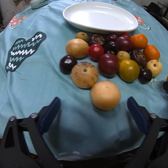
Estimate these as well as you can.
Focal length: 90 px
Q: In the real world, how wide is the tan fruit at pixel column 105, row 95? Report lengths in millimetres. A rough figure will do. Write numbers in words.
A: forty-two millimetres
